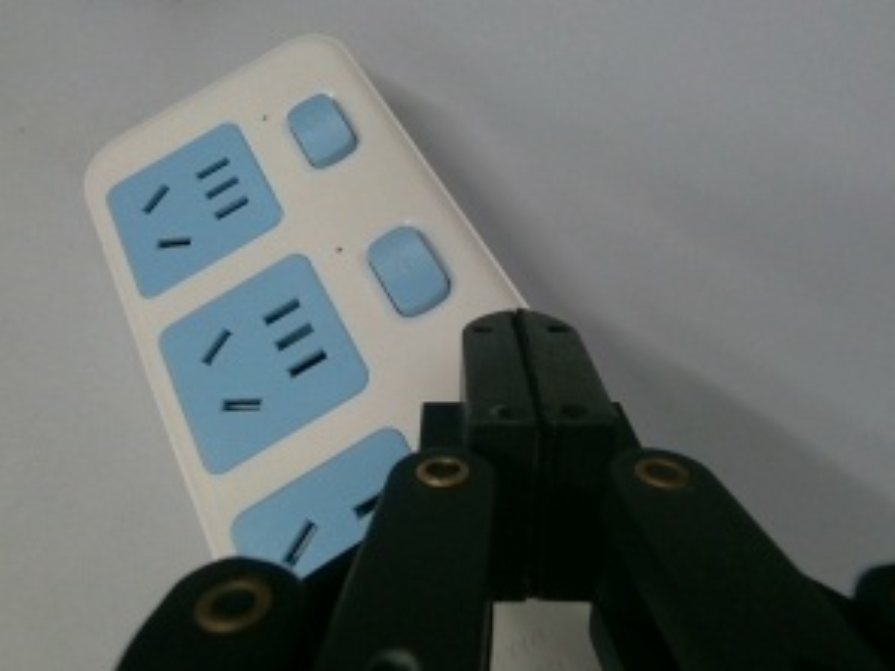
width of the small blue button near x=315, y=119 ... 1 cm
